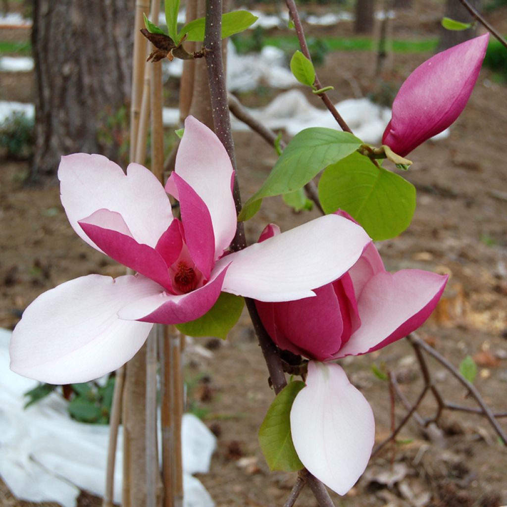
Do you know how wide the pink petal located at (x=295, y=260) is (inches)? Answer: 1.5 in.
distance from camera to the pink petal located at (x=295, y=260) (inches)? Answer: 20.4 in.
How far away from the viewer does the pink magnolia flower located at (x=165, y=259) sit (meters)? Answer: 0.544 m.
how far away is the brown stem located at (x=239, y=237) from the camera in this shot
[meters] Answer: 0.569 m.
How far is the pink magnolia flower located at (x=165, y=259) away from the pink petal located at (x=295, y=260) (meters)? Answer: 0.078 m.
